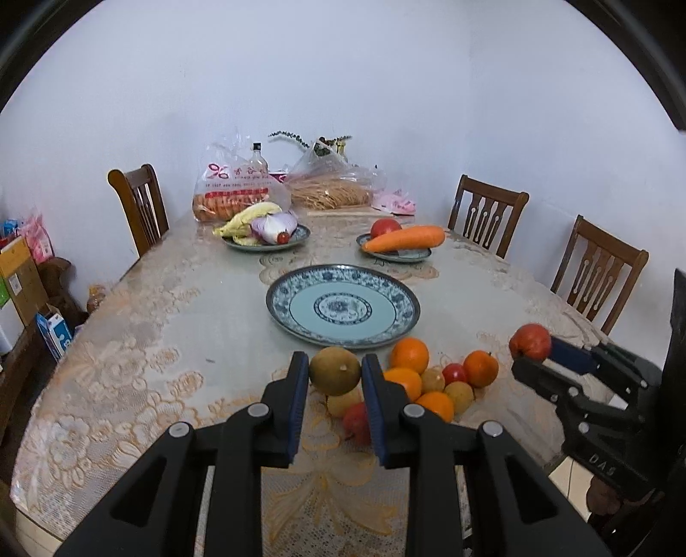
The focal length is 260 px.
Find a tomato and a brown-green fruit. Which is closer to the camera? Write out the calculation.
Tomato: at (384, 225), depth ≈ 48.2 cm
Brown-green fruit: at (334, 368), depth ≈ 10.9 cm
Depths: 10.9 < 48.2
Answer: brown-green fruit
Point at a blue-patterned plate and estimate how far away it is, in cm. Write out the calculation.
Pixel: (348, 306)
Endpoints: (266, 296), (419, 315)
Size in the image = √((419 - 266)² + (315 - 296)²) = 154 px
True size ≈ 17.1 cm
Distance from the camera = focal length · true size / size in the image = 260 · 17.1 / 154 = 28.9 cm
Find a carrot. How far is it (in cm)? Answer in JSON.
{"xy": [422, 236], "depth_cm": 45.5}
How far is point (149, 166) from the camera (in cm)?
79.8
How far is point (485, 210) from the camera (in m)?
1.084
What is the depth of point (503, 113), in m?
0.980
